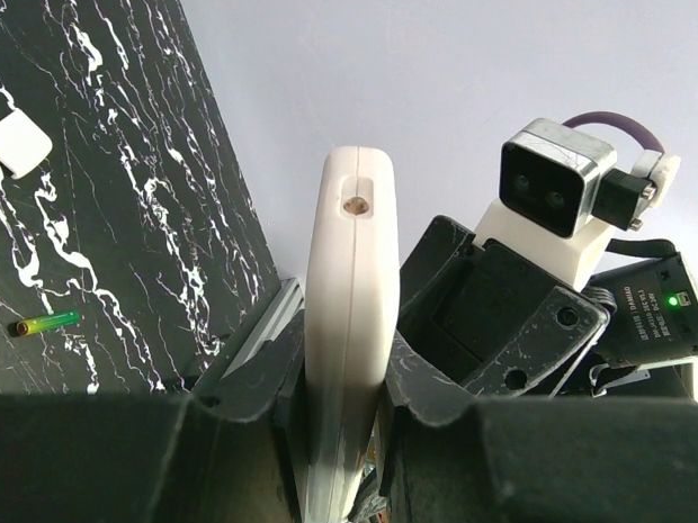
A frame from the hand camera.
Question: Estimate how far from the lens pixel (150, 20) is. Reply in plain English.
Answer: I'd estimate 0.545 metres.

Question: Estimate the camera's range to pixel (162, 370). Reply in plain English.
Answer: 0.424 metres, roughly.

Question: Estimate the distance from the camera to pixel (42, 337). Reply in plain English.
Answer: The camera is 0.308 metres from pixel (42, 337).

Question: closer one? pixel (251, 200) / pixel (340, 451)
Reply in plain English.
Answer: The nearer one is pixel (340, 451).

Question: I want to know how far pixel (249, 15) is from the camera. Reply in plain English.
Answer: The depth is 0.690 metres.

Question: Checking: how far is pixel (635, 74) from my camera right now? Reply in plain English.
Answer: Roughly 0.656 metres from the viewpoint.

Question: Quick check: how far is pixel (42, 337) from pixel (635, 74)? Reply in plain English.
Answer: Close to 0.809 metres.

Question: Tell me the distance between pixel (150, 20) and pixel (251, 200). Reply in plain English.
Answer: That's roughly 0.287 metres.

